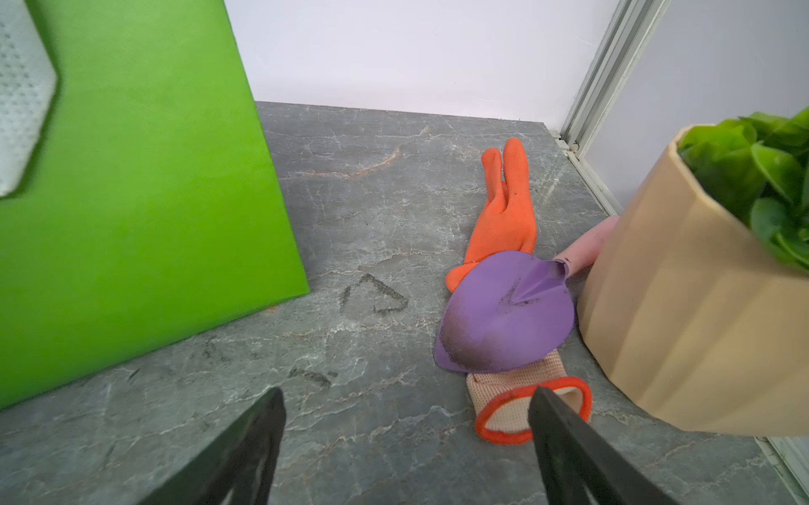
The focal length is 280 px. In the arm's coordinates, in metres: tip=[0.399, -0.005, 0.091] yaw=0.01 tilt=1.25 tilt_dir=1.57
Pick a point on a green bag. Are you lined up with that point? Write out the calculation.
Green bag: pixel (147, 240)
Where the gripper would land if it went straight down: (400, 458)
Offset right in the picture ≈ -0.125 m
Offset up in the picture ≈ 0.064 m
Picture right, in the arm's axes = (cos(yaw), sin(yaw)) = (cos(0.01), sin(0.01)) = (1.000, 0.010)
Picture up, in the arm's axes = (-sin(yaw), cos(yaw)) = (-0.010, 1.000)
Move = offset right × picture right + offset up × picture up = -0.125 × (1.000, 0.010) + 0.064 × (-0.010, 1.000) = (-0.126, 0.063) m
Goal = tip + move = (0.399, -0.005) + (-0.126, 0.063) = (0.273, 0.058) m
Length of the move = √((-0.126)² + 0.063²) = 0.141 m
Lined up (within 0.02 m)? 0.141 ≥ 0.02, so no
